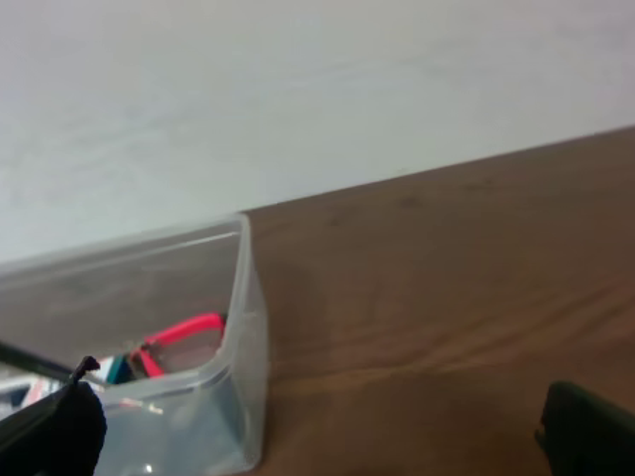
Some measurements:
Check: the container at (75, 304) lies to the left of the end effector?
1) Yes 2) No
1
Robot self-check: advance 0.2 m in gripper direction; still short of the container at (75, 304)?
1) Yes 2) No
1
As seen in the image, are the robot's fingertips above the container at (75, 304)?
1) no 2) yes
1
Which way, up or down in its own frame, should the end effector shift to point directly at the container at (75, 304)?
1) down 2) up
1
